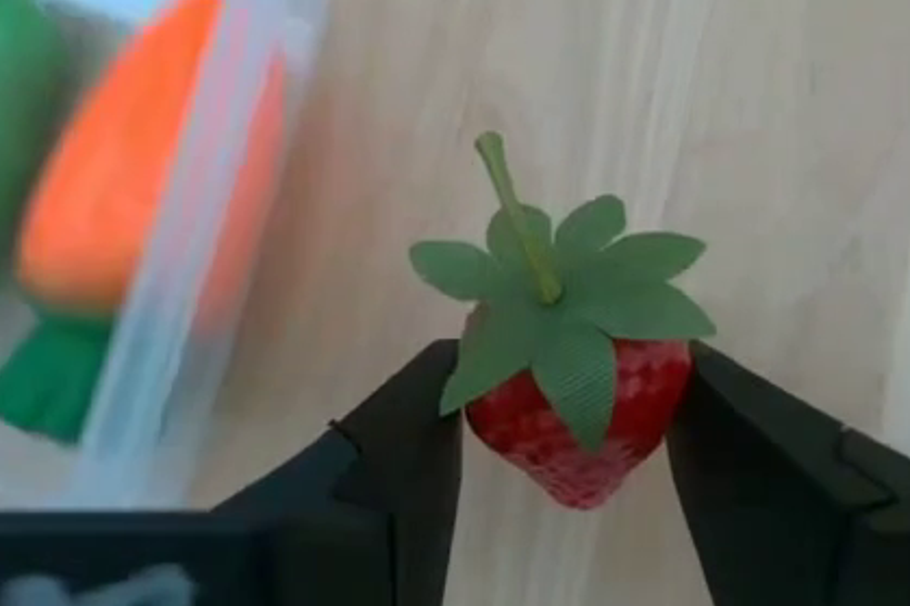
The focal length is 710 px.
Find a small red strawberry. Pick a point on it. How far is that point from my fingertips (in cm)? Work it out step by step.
Where the fingertips would meet: pixel (563, 367), depth ≈ 10.9 cm
Small red strawberry: pixel (570, 376), depth ≈ 8.6 cm
Ahead = object depth - fingertip depth = 8.6 - 10.9 = -2.3 cm
Right of the fingertips ≈ -0.1 cm
Down from the fingertips ≈ -0.3 cm
Straight-line distance = √(ahead² + right² + down²) = √((-2.3)² + (-0.1)² + (-0.3)²) = 2.3 cm
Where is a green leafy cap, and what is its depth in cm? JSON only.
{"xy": [570, 289], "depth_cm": 9.4}
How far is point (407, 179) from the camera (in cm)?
15.6
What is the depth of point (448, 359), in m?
0.096
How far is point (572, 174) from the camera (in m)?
0.151
